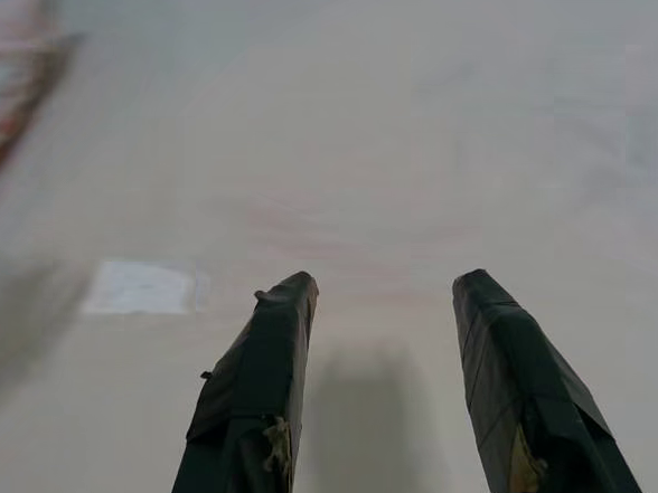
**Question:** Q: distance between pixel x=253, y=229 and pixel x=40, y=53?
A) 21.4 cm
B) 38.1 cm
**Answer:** B) 38.1 cm

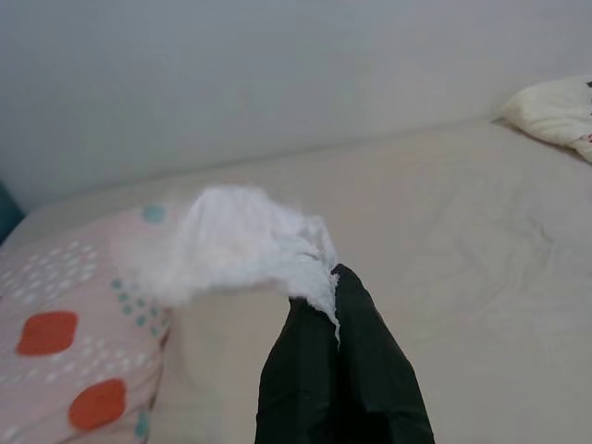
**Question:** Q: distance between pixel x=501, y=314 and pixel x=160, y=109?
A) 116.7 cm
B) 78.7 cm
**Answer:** B) 78.7 cm

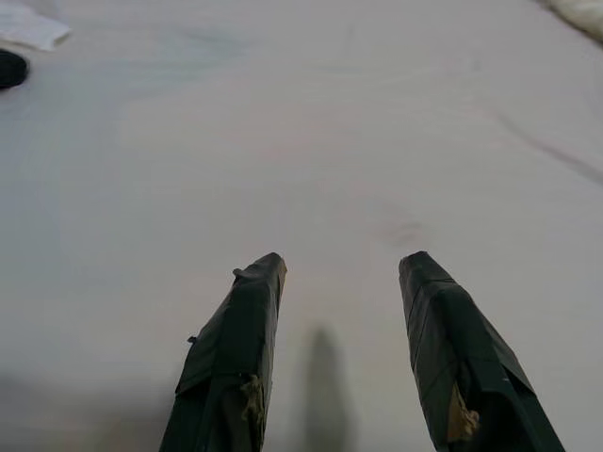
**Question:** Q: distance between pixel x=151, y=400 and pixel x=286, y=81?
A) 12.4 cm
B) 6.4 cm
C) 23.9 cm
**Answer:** C) 23.9 cm

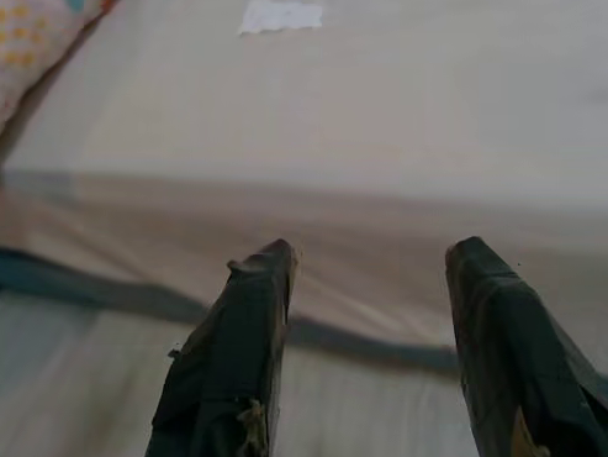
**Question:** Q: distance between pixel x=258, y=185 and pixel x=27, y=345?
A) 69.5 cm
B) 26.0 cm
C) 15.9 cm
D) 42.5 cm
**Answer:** A) 69.5 cm

